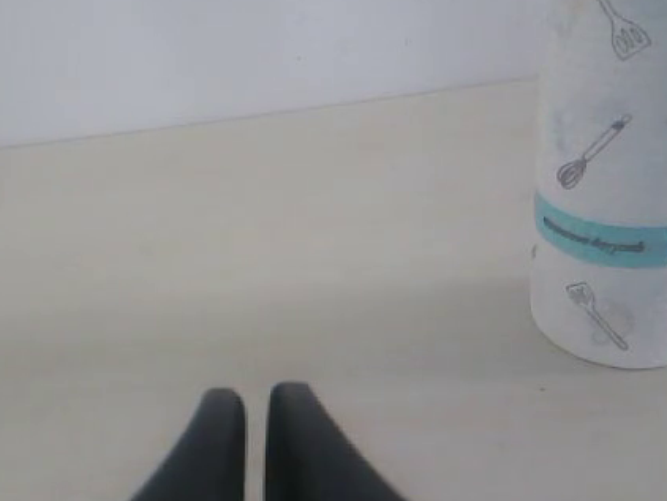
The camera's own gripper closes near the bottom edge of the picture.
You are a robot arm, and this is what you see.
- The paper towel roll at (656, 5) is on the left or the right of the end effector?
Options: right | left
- right
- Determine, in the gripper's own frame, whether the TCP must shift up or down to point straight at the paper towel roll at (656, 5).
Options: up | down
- up
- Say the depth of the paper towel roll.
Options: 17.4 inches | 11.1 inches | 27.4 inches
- 11.1 inches
